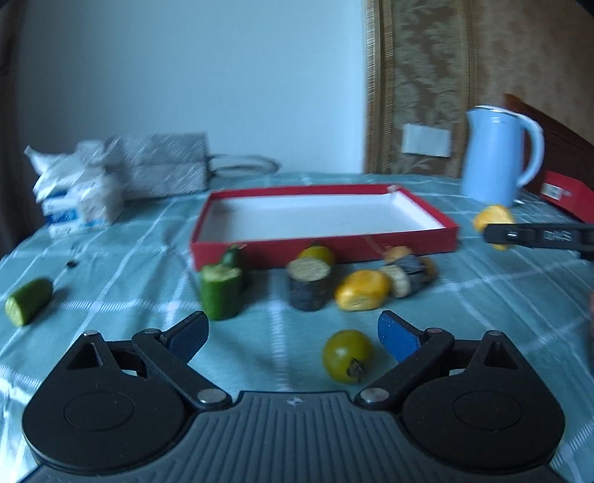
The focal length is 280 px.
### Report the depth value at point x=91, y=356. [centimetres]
7.3

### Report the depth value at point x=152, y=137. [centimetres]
45.8

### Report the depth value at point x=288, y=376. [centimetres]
16.9

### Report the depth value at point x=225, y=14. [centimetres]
58.0

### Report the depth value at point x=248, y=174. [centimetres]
65.6

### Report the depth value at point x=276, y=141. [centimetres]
78.3

